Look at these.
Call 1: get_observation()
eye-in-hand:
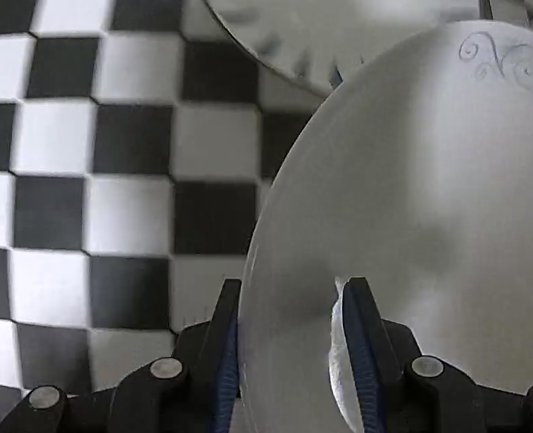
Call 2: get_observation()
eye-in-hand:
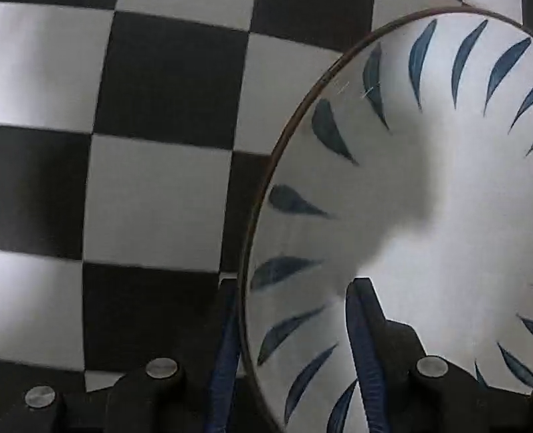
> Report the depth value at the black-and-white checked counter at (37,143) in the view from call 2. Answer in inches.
I'd say 4.5 inches.
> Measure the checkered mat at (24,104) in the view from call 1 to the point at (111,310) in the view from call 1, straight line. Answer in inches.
Approximately 4.4 inches.
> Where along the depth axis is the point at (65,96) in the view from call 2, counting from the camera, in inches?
Maybe 4.5 inches.
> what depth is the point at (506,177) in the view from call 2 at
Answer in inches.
5.4 inches, roughly.
